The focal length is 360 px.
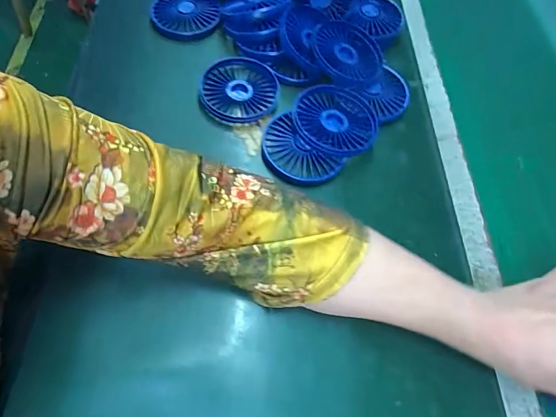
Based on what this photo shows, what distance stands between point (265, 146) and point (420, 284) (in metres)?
0.187

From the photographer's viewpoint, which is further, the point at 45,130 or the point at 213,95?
the point at 213,95

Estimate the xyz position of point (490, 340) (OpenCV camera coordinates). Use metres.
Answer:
(0.154, 0.095, 0.291)

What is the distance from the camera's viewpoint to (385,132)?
0.405 meters

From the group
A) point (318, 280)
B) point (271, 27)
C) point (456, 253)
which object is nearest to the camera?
point (318, 280)

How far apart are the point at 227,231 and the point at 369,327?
0.147 m

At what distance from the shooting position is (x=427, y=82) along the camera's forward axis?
44.7 centimetres

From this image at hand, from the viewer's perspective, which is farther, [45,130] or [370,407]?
[370,407]

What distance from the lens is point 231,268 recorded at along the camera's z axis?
0.898ft

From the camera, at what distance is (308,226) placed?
0.271 m

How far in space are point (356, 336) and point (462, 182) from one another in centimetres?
20.4

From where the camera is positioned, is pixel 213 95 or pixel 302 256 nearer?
pixel 302 256

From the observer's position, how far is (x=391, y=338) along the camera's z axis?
31.5cm

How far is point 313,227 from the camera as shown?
273mm

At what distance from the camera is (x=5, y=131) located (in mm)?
165

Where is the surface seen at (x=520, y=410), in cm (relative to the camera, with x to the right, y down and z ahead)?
(18.6, 15.5, 31.6)

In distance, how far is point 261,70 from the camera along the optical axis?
0.403 metres

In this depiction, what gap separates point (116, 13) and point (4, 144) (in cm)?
51.9

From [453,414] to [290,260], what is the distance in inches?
6.86

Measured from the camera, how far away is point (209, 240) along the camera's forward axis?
0.252m

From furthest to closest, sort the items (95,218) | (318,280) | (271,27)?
(271,27)
(318,280)
(95,218)

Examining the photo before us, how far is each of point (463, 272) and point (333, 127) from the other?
0.181 meters

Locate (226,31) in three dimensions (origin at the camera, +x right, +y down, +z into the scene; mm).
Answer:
(-62, -213, 418)
